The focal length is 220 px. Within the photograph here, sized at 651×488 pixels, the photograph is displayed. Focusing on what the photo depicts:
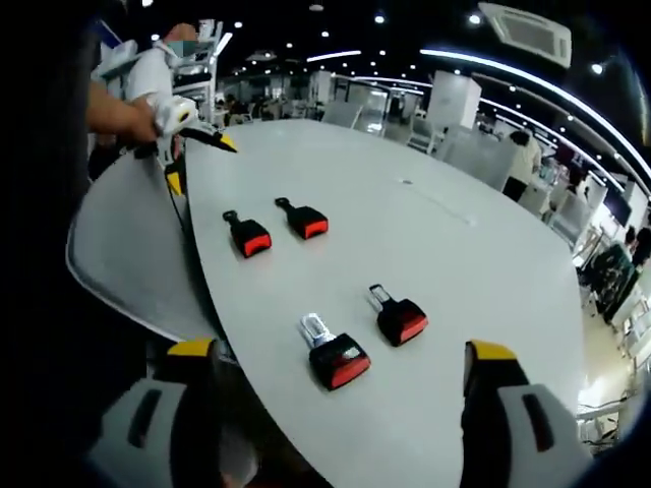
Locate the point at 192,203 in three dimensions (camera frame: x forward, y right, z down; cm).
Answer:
(43.9, -34.0, -10.7)

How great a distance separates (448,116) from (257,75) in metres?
5.077

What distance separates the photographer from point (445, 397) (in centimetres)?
18.2

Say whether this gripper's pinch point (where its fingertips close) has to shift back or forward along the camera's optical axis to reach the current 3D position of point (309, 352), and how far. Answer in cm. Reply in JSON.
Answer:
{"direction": "forward", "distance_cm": 9.7}

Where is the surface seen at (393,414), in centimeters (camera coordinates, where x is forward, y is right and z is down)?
(17.0, 6.5, 17.7)

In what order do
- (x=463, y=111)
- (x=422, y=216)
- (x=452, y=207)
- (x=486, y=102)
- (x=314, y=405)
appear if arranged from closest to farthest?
(x=314, y=405)
(x=422, y=216)
(x=452, y=207)
(x=463, y=111)
(x=486, y=102)

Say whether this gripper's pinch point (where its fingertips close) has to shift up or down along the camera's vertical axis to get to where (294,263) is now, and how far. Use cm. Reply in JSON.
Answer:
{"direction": "up", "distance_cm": 3.7}

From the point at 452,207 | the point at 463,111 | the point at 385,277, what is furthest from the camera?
the point at 463,111

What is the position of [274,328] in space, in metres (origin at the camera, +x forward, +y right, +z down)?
(0.240, -0.069, 0.098)

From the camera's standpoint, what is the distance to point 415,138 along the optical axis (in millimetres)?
2920

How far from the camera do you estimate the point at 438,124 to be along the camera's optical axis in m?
3.897

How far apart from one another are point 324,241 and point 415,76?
22.612ft

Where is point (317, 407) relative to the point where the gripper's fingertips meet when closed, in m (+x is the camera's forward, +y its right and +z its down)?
(0.048, -0.018, 0.101)

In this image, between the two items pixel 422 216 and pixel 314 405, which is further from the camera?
pixel 422 216

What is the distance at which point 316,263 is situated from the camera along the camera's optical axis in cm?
33.4

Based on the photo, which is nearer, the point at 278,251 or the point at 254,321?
the point at 254,321

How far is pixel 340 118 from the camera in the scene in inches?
65.05

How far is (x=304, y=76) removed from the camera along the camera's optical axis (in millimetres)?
4824

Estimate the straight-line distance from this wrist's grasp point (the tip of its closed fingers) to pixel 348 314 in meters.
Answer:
0.146

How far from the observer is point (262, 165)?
0.655 meters

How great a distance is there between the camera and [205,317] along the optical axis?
240mm

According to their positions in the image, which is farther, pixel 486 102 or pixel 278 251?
pixel 486 102

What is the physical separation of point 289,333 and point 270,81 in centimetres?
665.3

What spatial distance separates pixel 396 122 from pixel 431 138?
8.427ft

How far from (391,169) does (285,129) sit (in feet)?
2.822

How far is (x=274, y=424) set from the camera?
0.158 m

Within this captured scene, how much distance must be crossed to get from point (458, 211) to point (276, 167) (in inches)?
22.85
